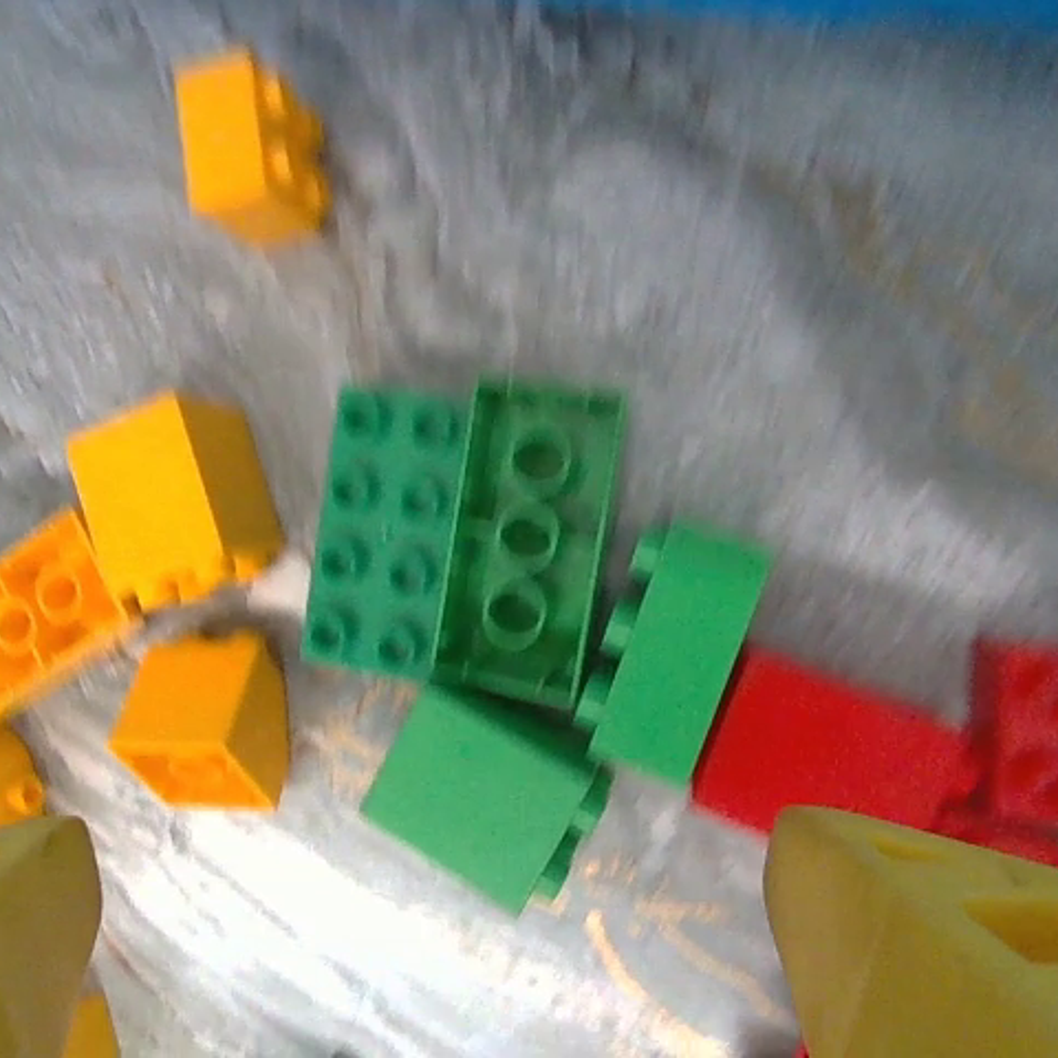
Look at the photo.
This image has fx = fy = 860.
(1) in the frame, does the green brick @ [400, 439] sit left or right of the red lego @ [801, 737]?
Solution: left
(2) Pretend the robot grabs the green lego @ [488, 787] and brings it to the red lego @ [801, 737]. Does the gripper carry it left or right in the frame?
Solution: right
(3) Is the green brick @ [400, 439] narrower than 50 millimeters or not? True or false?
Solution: True.
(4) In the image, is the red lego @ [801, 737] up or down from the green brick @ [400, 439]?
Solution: down
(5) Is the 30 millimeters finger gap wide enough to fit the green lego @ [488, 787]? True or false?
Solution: False.
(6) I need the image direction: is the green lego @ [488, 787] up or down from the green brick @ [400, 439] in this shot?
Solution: down
